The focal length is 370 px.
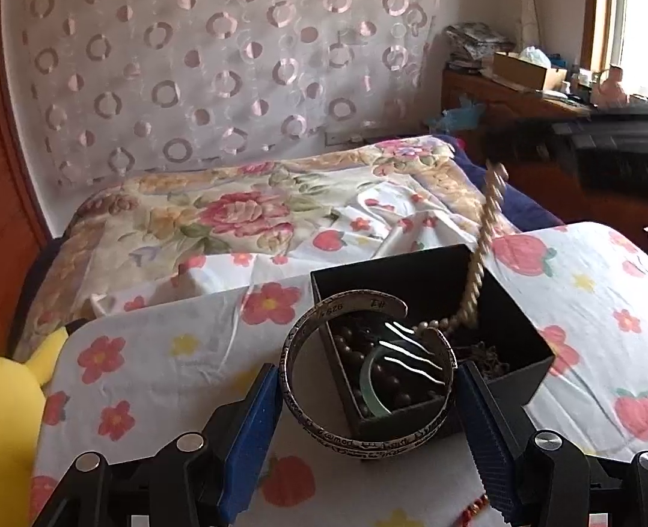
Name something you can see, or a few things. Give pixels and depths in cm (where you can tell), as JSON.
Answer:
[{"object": "engraved silver cuff bangle", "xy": [365, 439]}, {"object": "open black box", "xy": [515, 316], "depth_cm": 22.2}, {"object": "green bangle", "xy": [371, 391]}, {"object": "red cord", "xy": [465, 523]}, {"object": "wooden cabinet", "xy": [527, 108]}]

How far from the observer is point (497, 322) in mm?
245

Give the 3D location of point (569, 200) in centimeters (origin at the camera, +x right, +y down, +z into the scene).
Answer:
(104.5, -28.7, 132.3)

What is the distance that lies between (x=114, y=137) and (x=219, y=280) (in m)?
1.529

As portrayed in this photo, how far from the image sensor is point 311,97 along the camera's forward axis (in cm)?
188.1

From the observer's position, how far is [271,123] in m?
1.905

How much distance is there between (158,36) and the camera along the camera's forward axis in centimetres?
145.1

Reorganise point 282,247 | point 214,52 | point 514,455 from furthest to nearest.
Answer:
point 214,52 → point 282,247 → point 514,455

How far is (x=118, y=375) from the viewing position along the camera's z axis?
269mm

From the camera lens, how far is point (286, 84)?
180.1 cm

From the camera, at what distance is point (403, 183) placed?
113.2cm

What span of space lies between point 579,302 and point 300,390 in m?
0.271

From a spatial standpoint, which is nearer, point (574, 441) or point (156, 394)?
point (574, 441)

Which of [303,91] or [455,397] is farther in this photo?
[303,91]

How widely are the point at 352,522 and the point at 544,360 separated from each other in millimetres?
147

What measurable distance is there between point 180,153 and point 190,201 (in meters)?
0.913

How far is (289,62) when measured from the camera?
1735mm

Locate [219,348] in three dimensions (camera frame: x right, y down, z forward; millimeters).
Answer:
(-86, 68, 289)
